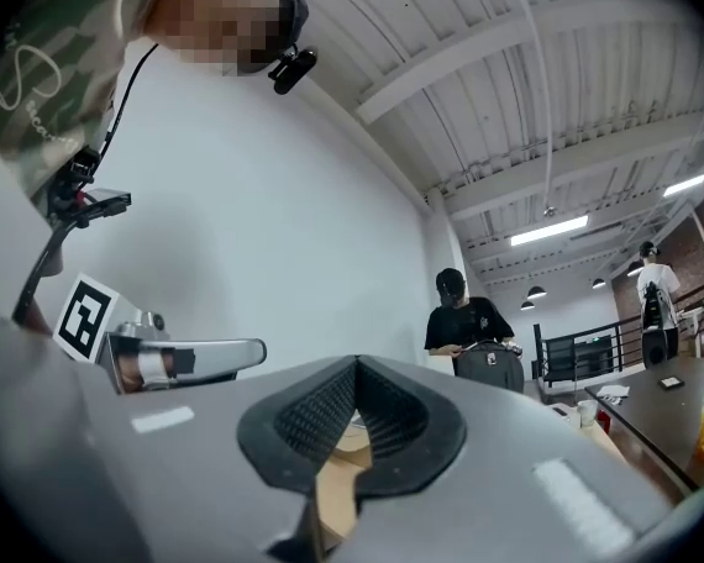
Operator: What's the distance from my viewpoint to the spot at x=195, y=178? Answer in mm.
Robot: 450 millimeters
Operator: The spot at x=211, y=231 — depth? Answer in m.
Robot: 0.487 meters
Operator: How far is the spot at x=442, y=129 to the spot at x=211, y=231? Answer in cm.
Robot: 204.0 centimeters
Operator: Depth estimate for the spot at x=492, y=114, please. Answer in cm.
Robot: 107.7 centimeters
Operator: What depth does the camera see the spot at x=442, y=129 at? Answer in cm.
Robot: 134.8 centimeters
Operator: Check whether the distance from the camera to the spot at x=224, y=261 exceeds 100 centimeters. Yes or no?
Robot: no
